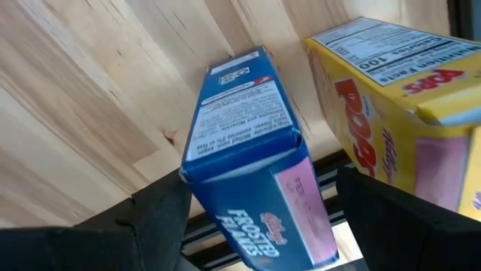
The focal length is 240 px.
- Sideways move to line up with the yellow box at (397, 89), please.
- It's 41 millimeters to the right.
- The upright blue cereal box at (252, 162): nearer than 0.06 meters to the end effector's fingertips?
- yes
